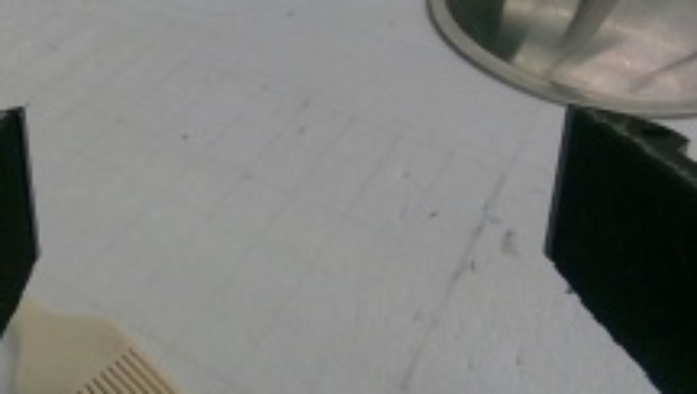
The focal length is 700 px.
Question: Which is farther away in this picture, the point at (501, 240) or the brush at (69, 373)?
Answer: The farther one is the point at (501, 240).

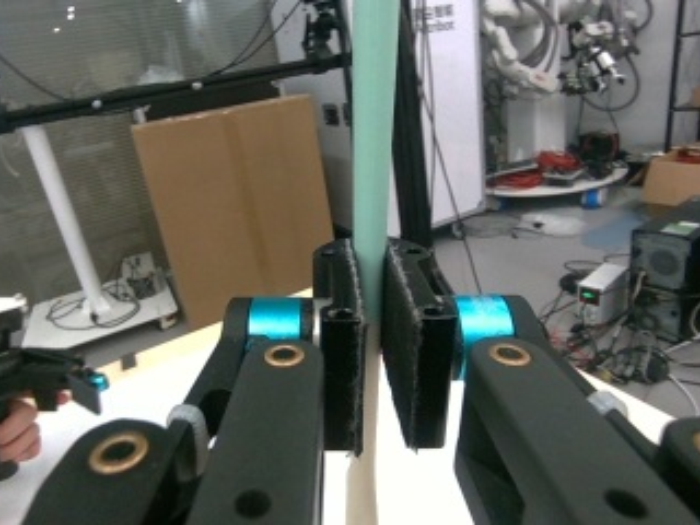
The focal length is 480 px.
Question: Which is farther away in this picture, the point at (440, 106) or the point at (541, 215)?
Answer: The farther one is the point at (541, 215).

